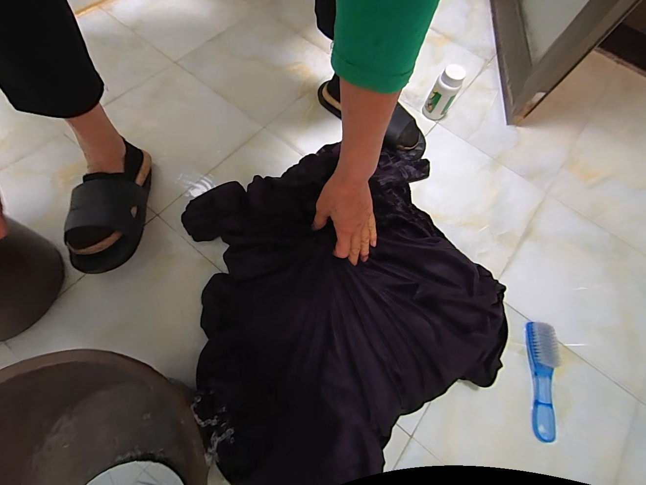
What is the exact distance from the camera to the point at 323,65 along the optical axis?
2.331 ft

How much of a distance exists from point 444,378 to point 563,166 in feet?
1.96

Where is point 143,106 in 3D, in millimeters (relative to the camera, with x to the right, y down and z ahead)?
(-406, -308, 632)

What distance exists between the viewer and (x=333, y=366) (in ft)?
1.29

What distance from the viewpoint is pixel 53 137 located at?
588 mm

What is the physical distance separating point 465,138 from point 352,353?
0.58 m

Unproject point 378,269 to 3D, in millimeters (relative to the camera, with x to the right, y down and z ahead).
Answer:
(96, 47, 484)

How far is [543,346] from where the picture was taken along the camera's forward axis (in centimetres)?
48.5

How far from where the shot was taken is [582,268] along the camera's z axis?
1.801 feet

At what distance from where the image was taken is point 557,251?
1.856 feet

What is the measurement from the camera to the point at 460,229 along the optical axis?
588 millimetres

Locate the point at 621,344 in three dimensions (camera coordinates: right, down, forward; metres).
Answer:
(0.549, 0.187, 0.513)

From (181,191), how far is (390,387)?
0.53m

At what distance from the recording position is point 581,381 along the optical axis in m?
0.49

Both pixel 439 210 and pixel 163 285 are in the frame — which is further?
pixel 439 210

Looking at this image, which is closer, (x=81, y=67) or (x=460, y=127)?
(x=81, y=67)

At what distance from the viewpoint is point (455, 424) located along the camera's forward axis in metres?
0.46

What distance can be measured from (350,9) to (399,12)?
4.2 cm

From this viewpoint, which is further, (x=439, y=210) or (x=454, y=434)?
(x=439, y=210)

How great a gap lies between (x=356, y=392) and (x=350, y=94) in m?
0.37

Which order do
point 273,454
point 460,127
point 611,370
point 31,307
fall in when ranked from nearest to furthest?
point 273,454 < point 31,307 < point 611,370 < point 460,127

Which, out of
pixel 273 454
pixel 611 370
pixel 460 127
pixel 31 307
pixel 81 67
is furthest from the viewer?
pixel 460 127

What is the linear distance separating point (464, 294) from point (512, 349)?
174 mm
